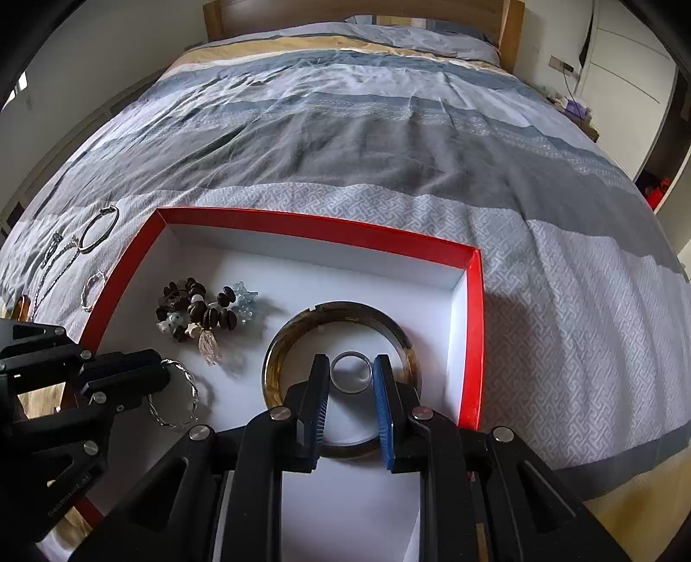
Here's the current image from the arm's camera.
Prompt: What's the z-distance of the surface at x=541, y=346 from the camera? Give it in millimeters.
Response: 123mm

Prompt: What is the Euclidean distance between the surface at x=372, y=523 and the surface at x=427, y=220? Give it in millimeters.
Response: 178mm

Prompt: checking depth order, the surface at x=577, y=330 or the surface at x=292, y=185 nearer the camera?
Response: the surface at x=577, y=330

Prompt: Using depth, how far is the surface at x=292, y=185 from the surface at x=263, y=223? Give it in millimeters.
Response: 73mm

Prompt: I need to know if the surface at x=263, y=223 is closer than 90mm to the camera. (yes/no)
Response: no

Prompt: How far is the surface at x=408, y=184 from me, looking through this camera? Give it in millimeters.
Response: 188mm

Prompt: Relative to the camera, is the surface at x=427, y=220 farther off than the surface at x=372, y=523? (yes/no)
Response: yes

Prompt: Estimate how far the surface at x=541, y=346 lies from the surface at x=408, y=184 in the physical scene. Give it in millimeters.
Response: 147mm

